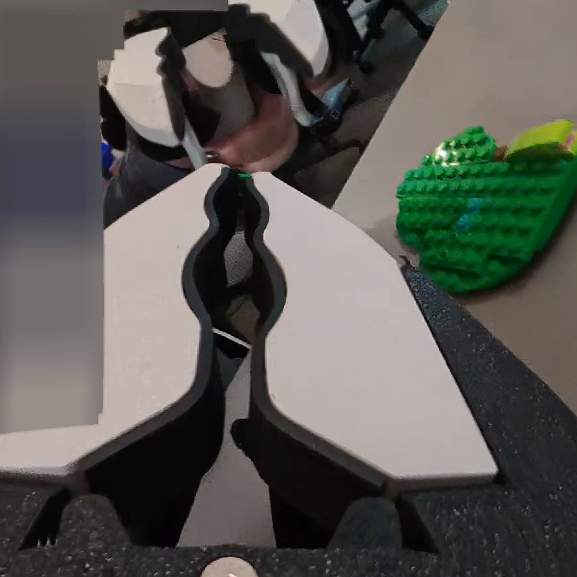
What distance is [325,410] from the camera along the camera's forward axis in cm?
7.4

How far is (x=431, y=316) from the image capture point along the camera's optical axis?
8.9 cm

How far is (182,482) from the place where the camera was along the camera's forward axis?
0.08 metres

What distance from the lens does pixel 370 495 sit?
0.223ft

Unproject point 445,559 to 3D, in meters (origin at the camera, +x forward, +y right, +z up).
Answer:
(0.062, 0.015, -0.027)

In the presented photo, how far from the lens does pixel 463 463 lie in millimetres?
70

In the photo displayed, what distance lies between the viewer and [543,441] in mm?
74

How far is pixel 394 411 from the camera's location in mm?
75

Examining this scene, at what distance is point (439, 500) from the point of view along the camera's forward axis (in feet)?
0.22

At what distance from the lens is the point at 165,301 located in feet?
0.28
